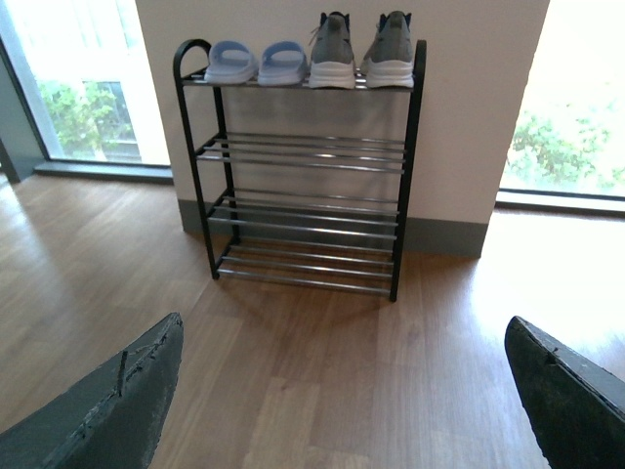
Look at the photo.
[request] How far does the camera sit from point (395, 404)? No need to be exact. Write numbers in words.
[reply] Seven hundred fifty millimetres
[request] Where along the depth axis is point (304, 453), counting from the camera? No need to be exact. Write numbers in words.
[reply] Six hundred seventy-six millimetres
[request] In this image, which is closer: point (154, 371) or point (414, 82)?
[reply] Point (154, 371)
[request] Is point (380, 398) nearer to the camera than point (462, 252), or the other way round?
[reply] Point (380, 398)
